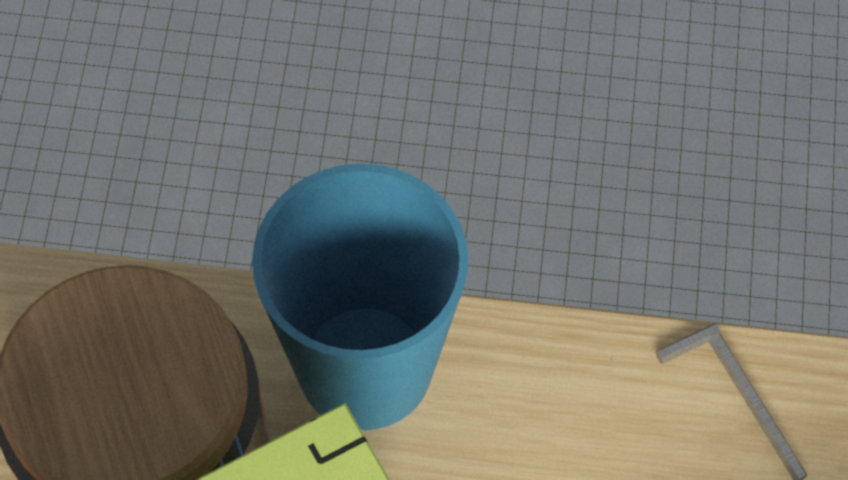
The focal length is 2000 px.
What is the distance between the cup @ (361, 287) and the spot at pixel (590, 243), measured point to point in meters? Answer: About 1.0 meters
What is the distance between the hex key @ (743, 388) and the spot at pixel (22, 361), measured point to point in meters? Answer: About 0.3 meters
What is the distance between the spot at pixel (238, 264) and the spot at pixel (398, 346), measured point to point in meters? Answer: About 1.0 meters
